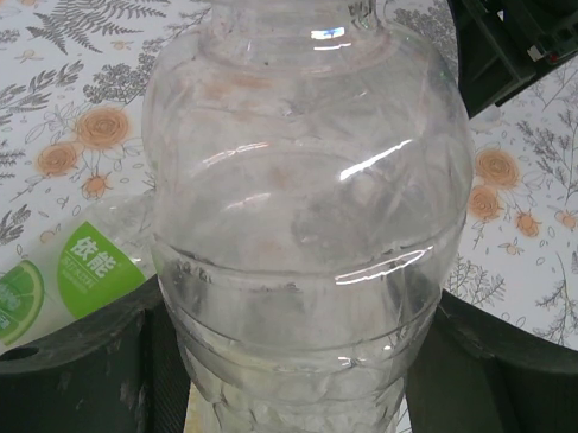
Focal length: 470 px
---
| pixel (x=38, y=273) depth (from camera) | 0.248 meters |
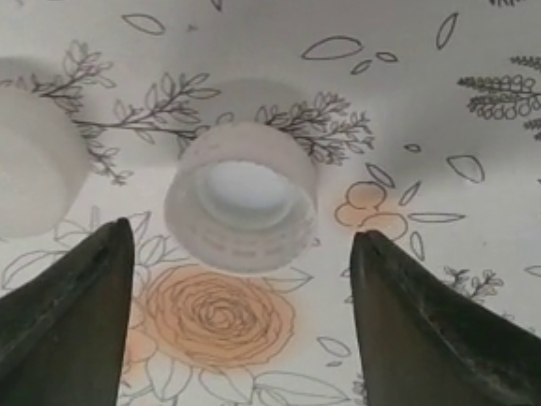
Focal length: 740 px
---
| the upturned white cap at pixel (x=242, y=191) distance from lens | 0.159 meters |
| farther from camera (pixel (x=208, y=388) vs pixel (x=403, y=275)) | pixel (x=208, y=388) |
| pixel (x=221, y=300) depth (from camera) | 0.184 meters |
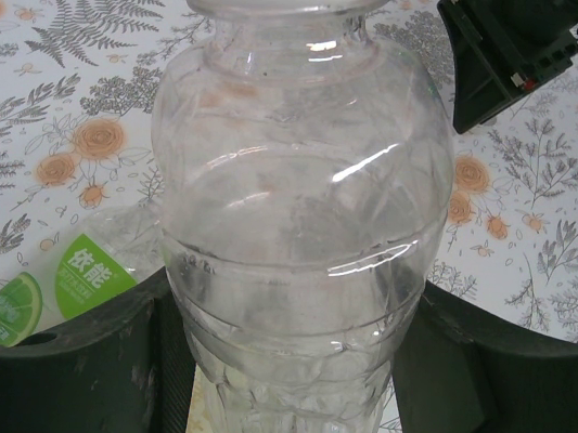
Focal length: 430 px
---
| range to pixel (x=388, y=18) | 0.474 meters |
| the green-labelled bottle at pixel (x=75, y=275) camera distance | 0.241 meters |
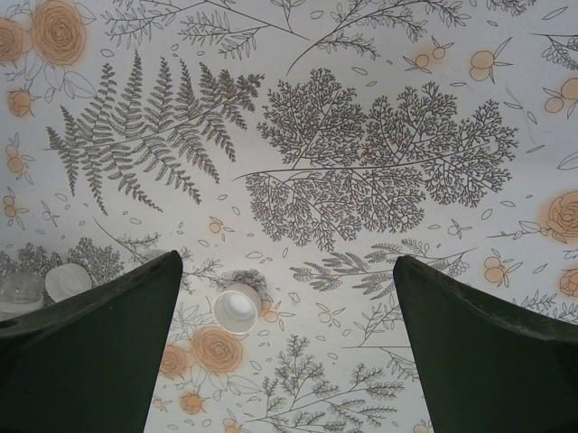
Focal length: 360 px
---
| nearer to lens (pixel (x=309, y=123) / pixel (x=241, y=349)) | pixel (x=309, y=123) |
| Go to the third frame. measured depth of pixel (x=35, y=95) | 0.360 meters |
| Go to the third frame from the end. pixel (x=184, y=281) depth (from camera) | 0.181 meters |
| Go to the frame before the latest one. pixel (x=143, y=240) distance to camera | 0.313 meters |
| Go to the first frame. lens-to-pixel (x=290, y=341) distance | 0.072 meters |
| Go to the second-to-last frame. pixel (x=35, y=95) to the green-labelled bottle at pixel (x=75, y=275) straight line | 0.207 meters |
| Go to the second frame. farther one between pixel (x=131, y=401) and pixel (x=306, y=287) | pixel (x=131, y=401) |
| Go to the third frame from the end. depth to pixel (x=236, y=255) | 0.165 meters |
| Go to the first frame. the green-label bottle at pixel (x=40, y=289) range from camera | 0.244 meters |
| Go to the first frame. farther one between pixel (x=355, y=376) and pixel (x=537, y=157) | pixel (x=537, y=157) |
